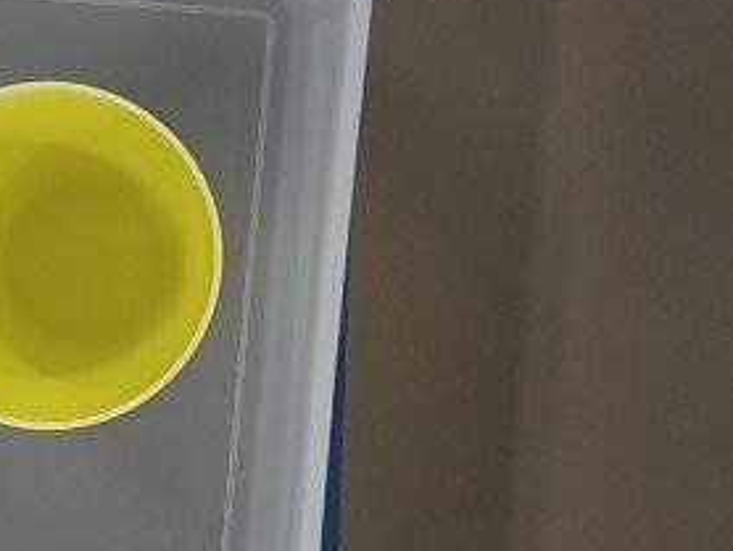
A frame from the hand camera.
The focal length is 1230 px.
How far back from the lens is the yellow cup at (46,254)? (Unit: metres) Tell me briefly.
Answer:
From the viewpoint of this photo, the yellow cup at (46,254) is 0.339 metres away.
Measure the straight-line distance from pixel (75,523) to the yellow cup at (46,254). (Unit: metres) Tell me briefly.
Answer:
A string stretched from pixel (75,523) to the yellow cup at (46,254) would measure 0.078 metres.
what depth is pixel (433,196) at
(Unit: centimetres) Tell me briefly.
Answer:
Pixel (433,196) lies at roughly 35.8 centimetres from the camera.
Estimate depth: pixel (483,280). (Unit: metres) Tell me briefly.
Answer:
The z-distance from the camera to pixel (483,280) is 0.359 metres.
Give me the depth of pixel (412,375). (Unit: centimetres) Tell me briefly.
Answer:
Along the camera's viewing axis, pixel (412,375) is 35.6 centimetres out.
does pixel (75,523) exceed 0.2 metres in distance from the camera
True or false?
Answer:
true
